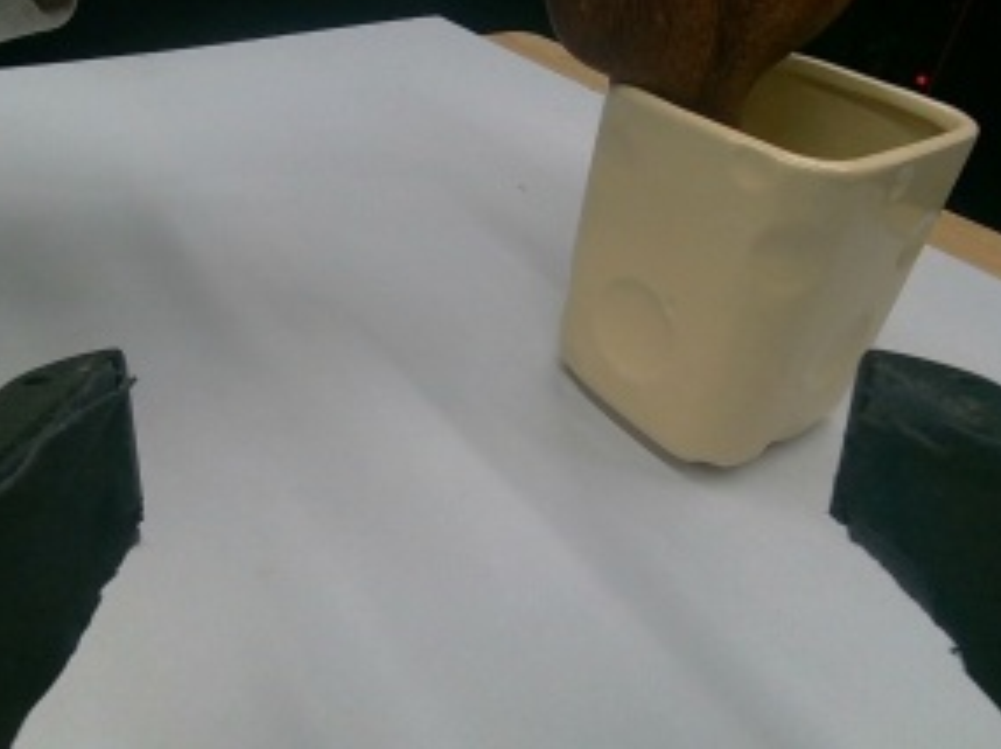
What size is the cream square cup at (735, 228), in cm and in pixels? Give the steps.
True span: about 13.0 cm
Endpoints: (636, 428), (817, 65)
Span in the image = sqrt((817 - 636)^2 + (428 - 65)^2) = 406 px
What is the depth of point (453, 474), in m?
0.241
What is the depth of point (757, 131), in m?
0.262
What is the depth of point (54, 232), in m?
0.346
